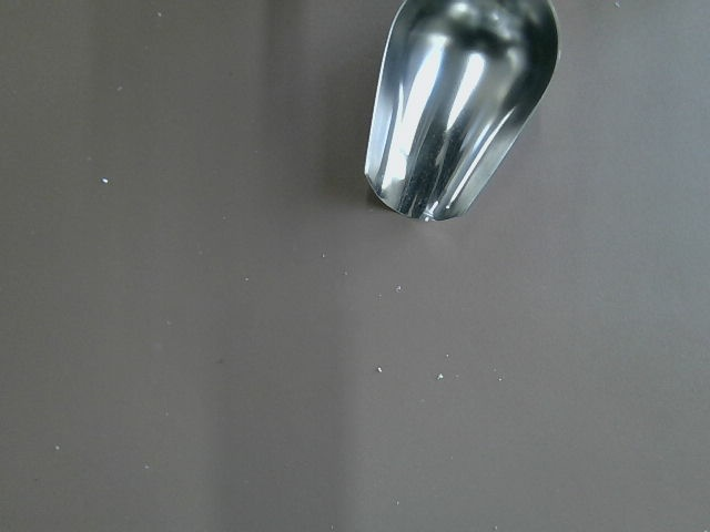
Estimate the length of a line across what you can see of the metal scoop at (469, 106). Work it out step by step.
Real span: about 8.9 cm
Endpoints: (377, 90), (527, 117)
Apparent span = sqrt((527 - 377)^2 + (117 - 90)^2) = 152 px
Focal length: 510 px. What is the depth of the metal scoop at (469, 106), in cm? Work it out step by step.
Distance from the camera = focal length * real span / apparent span = 510 * 8.9 / 152 = 29.9 cm
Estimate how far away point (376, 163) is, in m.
0.314
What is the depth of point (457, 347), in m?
0.330
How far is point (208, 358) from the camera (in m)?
0.344
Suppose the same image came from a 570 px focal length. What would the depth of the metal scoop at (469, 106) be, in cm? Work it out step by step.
Distance from the camera = focal length * real span / apparent span = 570 * 8.9 / 152 = 33.4 cm
